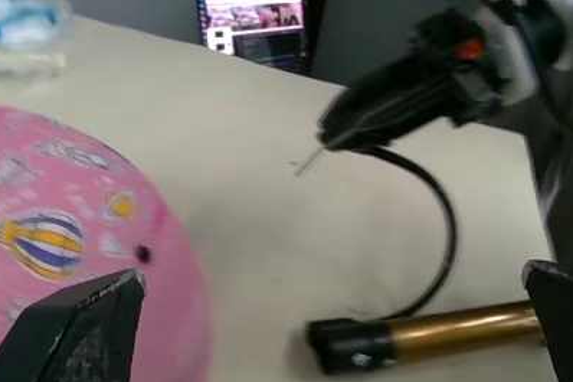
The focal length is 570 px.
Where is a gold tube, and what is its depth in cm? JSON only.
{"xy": [472, 329], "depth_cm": 34.9}
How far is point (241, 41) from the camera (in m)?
1.089
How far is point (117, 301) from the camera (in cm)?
8.9
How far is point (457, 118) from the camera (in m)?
0.311
